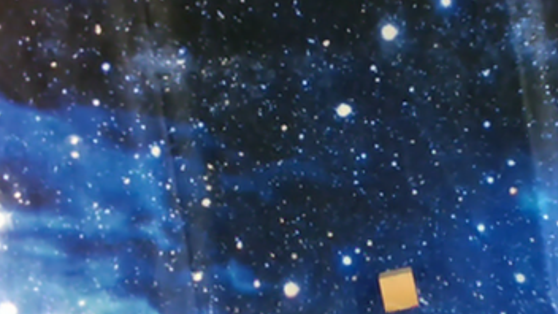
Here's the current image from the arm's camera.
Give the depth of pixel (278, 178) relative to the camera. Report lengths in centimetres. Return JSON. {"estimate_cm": 42.8}
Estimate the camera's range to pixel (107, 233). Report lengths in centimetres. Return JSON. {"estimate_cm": 44.3}
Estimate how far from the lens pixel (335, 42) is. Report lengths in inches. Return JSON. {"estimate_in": 16.5}
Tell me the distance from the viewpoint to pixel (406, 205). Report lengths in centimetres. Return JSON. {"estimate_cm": 41.7}
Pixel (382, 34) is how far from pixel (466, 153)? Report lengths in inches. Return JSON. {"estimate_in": 3.4}
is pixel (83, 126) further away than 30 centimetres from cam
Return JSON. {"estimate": true}
